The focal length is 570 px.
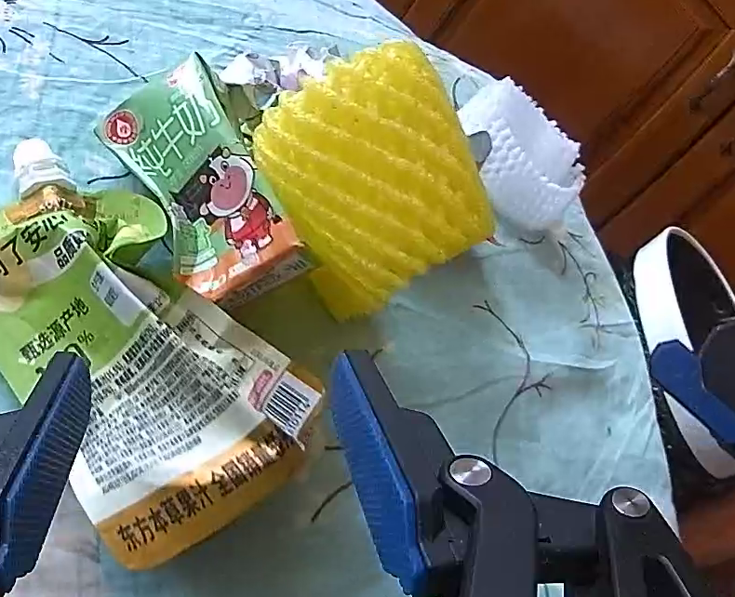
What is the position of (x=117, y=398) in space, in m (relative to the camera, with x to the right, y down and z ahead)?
(-0.064, 0.028, 0.140)

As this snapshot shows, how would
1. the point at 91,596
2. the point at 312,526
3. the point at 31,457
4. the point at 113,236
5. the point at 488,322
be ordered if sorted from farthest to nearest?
the point at 488,322, the point at 312,526, the point at 113,236, the point at 91,596, the point at 31,457

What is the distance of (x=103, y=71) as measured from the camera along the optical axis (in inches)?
8.48

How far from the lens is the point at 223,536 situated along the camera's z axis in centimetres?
15.9

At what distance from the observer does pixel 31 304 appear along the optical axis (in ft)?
0.47

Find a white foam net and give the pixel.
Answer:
(522, 165)

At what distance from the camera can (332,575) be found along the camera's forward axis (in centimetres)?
17.3

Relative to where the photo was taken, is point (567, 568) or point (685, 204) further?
point (685, 204)

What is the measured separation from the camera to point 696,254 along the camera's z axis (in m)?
0.45

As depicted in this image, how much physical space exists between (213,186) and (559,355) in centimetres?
20.4

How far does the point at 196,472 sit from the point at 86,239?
70 mm

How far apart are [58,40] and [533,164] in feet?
0.81

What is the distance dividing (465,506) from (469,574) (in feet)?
0.05

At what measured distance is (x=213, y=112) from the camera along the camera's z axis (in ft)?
0.55

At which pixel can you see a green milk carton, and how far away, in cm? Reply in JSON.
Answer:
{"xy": [206, 183], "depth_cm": 17.0}

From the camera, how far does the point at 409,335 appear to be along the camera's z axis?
0.24m

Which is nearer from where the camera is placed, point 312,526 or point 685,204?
point 312,526

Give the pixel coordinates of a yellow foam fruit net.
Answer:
(373,174)

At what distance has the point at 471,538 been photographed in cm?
7.4

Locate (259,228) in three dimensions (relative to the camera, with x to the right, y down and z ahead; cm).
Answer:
(-3.1, -2.0, 16.3)
